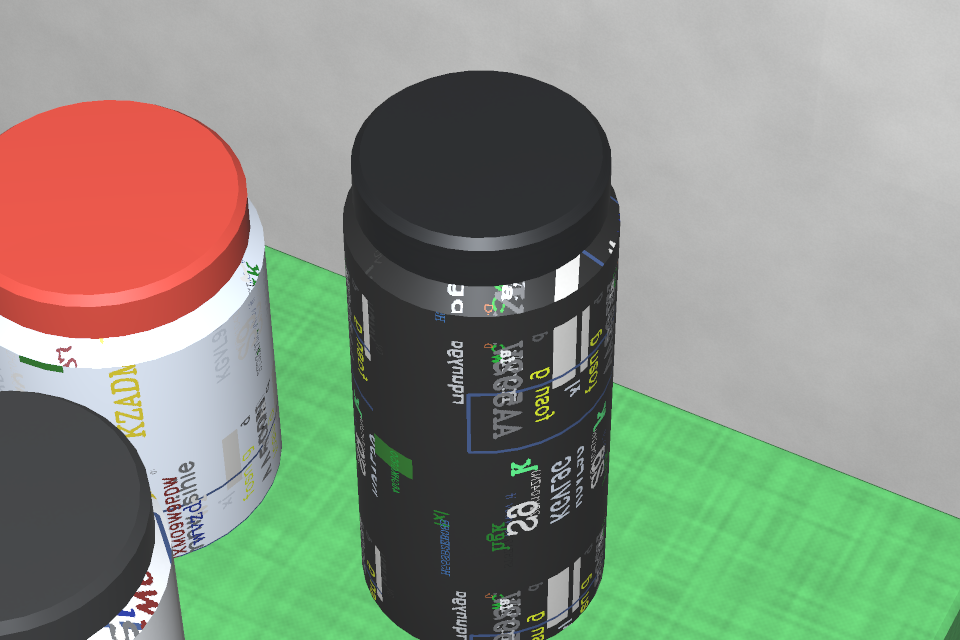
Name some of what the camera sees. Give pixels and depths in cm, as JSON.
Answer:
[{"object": "jar", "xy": [144, 299], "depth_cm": 64.7}]

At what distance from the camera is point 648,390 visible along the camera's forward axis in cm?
106.5

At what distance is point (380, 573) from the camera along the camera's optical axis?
0.69 m

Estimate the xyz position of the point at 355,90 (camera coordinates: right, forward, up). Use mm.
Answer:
(-47, 1032, 86)

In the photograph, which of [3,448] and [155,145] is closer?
[3,448]

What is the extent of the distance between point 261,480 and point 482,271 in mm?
148

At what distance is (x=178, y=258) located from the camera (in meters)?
0.65

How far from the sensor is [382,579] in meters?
0.69

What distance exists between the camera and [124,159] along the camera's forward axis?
677 mm

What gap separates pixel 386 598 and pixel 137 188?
0.397 feet

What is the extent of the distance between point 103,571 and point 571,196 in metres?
0.13

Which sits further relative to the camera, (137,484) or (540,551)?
(540,551)

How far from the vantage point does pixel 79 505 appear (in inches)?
22.55

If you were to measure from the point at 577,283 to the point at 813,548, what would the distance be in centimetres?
14.9

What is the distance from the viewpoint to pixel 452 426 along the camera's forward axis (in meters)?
0.63

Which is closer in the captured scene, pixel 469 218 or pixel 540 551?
pixel 469 218

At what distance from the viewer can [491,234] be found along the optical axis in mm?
591

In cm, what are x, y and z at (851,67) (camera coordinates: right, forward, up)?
(12.2, 90.2, 8.3)
